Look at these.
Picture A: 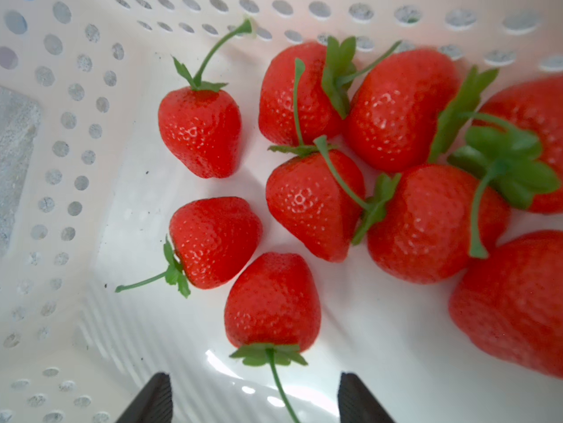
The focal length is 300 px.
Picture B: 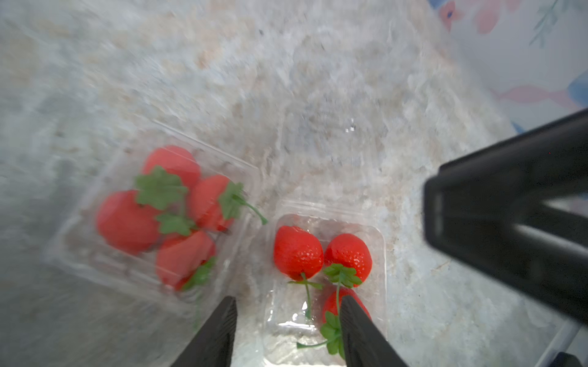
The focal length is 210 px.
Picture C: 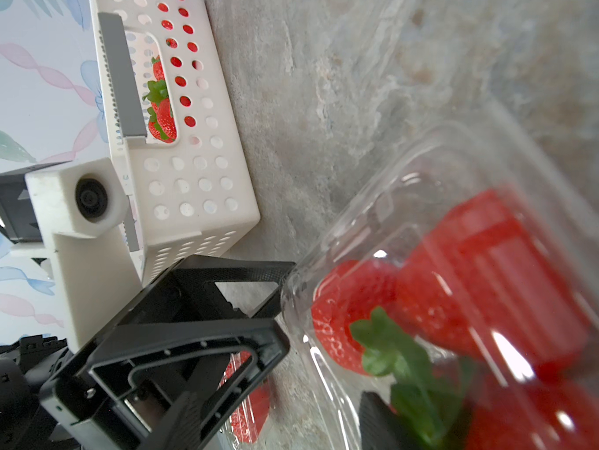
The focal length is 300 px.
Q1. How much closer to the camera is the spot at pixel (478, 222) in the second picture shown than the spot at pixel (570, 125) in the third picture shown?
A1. 0.035m

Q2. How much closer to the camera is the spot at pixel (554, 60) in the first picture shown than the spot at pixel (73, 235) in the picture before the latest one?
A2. 0.050m

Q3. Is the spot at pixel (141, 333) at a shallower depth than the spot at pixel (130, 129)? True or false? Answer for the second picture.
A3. true

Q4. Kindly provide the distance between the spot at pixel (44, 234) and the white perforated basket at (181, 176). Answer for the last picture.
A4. 0.083m

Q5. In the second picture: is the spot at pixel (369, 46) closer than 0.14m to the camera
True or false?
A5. false

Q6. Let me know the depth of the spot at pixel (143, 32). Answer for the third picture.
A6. 0.207m

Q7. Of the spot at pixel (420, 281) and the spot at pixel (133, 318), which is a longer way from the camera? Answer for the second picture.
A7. the spot at pixel (420, 281)

